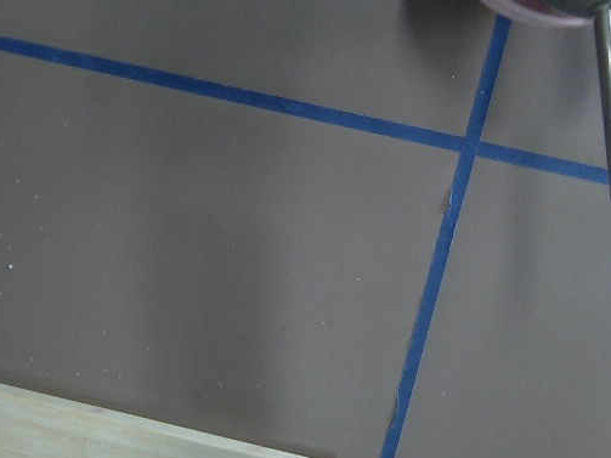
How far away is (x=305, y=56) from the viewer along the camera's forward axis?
15.05 inches

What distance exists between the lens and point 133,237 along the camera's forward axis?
396mm

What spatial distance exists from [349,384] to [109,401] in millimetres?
176

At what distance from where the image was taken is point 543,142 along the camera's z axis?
0.383 m

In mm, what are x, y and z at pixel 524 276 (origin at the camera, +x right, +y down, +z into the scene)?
(150, 33, 391)

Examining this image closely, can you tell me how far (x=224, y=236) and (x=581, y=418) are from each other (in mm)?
282

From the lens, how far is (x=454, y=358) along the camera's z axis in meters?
0.397

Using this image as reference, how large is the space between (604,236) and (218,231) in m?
0.264

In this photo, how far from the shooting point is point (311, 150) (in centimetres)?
38.7

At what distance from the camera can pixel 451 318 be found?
0.395 meters

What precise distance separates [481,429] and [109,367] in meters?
0.271

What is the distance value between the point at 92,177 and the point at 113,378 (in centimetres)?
14.6

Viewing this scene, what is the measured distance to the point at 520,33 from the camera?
0.378 metres

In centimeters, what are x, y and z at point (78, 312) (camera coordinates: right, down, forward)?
(-16.5, 6.1, 40.2)

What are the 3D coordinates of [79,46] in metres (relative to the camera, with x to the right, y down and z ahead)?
(-0.156, -0.126, 0.385)

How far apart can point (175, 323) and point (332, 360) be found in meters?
0.115

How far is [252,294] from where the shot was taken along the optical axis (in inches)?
15.63

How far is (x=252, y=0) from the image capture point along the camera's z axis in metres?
0.380
